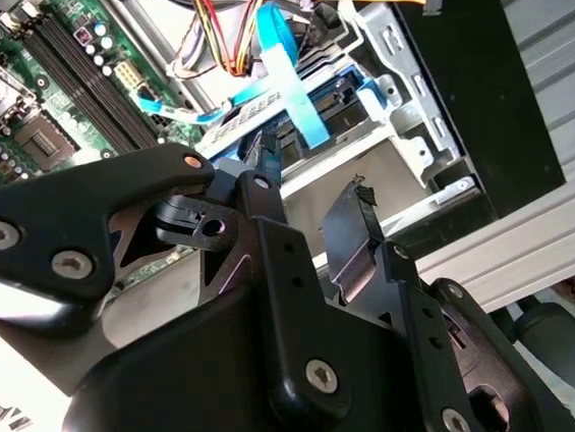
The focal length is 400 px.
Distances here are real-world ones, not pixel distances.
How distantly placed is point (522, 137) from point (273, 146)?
0.382 feet

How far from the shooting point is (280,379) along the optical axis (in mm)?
62

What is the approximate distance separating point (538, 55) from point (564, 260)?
21.9cm

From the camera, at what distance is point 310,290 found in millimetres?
83

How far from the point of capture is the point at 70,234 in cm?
7.0

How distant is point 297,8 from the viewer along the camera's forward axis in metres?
0.244

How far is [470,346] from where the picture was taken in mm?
107

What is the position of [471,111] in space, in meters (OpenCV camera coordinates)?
(0.080, -0.046, 0.175)

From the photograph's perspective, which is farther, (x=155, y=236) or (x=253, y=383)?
(x=155, y=236)

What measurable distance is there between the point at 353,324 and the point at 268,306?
0.077 ft

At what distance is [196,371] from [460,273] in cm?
42.0

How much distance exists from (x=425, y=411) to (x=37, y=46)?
0.355 metres

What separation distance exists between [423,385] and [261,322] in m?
0.032

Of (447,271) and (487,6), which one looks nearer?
(487,6)

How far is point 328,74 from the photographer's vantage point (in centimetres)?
19.6

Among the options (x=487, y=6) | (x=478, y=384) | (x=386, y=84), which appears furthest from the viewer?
(x=386, y=84)

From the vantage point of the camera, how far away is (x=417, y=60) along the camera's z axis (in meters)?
0.171

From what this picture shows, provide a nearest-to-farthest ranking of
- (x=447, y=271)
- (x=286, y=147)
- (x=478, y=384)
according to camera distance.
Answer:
(x=478, y=384)
(x=286, y=147)
(x=447, y=271)

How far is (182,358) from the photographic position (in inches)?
2.48

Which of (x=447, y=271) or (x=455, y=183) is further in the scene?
(x=447, y=271)

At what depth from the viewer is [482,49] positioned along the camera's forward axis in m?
0.163

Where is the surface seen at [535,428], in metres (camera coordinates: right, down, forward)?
(0.051, 0.044, 0.084)

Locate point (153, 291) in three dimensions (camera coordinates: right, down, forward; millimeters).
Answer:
(-128, 72, 383)
